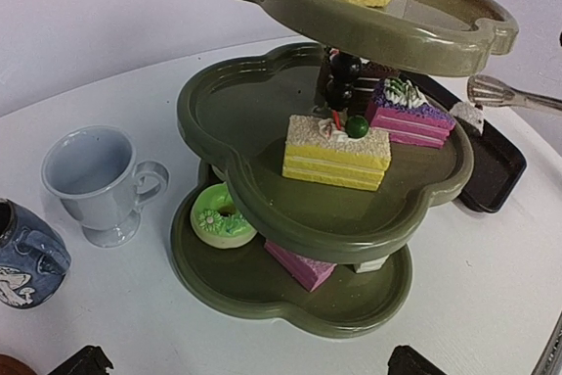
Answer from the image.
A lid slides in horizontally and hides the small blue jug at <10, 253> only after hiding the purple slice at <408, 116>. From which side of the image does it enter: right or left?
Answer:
right
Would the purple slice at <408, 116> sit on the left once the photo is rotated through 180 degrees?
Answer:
yes
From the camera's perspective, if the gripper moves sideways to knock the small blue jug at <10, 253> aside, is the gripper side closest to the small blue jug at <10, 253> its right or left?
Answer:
left
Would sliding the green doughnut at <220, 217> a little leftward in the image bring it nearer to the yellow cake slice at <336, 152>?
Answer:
no
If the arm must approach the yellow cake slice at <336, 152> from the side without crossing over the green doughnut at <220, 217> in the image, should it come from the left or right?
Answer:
right
